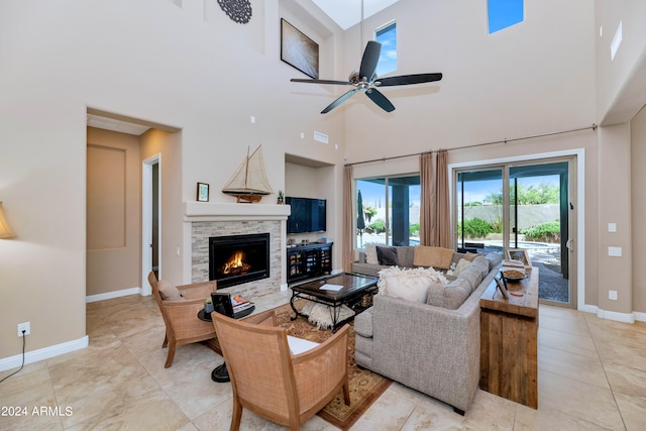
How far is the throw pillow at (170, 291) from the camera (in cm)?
284.2
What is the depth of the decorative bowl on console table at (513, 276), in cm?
279.2
